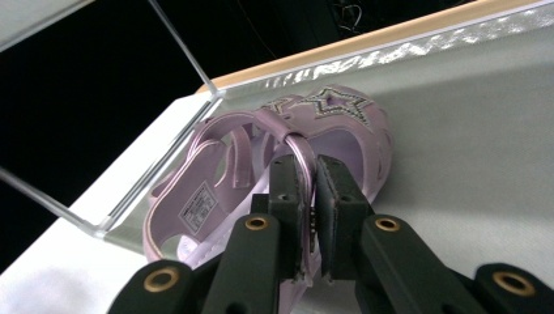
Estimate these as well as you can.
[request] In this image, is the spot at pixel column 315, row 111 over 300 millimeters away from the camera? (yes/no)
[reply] no
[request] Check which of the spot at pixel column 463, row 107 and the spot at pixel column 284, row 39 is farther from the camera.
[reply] the spot at pixel column 284, row 39
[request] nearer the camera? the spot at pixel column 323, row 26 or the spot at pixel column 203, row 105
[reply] the spot at pixel column 203, row 105
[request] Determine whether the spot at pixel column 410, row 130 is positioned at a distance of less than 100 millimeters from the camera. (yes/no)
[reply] no
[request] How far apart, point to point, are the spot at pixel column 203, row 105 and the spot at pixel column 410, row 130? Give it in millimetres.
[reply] 325 millimeters
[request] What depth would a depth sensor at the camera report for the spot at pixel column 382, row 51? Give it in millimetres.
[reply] 298 millimeters
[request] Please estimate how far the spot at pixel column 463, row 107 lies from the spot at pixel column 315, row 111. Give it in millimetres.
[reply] 122 millimeters
